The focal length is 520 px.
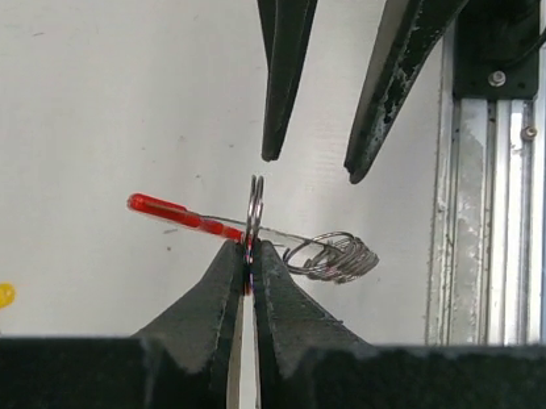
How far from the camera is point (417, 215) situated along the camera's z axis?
45.2cm

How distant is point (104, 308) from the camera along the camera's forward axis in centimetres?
47.8

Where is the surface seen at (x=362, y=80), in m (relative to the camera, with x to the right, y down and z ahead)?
(0.082, -0.114, 0.476)

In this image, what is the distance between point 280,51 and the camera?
0.13 metres

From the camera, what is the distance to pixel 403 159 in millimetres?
461

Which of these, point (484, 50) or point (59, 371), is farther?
point (484, 50)

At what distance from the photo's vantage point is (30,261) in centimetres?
49.6

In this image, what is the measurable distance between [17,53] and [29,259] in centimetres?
22.3

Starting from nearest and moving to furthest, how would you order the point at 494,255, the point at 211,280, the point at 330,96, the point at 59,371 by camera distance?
the point at 59,371, the point at 211,280, the point at 494,255, the point at 330,96

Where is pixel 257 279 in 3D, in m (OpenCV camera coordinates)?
(-0.003, 0.016, 0.110)

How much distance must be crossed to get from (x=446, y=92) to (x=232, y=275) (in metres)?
0.41

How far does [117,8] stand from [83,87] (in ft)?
0.30

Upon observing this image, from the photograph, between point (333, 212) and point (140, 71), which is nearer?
point (333, 212)

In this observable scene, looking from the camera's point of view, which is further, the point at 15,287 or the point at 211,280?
the point at 15,287

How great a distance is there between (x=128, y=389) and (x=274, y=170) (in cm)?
44.5

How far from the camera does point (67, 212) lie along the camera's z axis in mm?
498

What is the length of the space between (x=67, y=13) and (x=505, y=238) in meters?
0.48

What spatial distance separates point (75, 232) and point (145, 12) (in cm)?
23.4

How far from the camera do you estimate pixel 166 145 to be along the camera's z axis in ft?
1.62

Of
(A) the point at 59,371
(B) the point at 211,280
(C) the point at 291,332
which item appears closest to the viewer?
(A) the point at 59,371

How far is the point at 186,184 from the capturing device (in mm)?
485

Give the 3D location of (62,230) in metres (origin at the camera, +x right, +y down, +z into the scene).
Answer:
(-0.206, 0.026, 0.496)

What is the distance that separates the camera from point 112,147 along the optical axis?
19.76 inches
